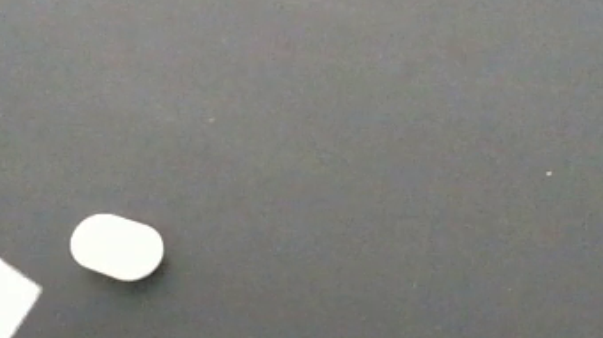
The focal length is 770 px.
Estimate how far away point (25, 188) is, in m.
0.59
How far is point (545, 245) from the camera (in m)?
0.44
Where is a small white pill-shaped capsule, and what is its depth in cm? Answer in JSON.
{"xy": [114, 243], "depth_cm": 49.7}
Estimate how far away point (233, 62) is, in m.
0.62
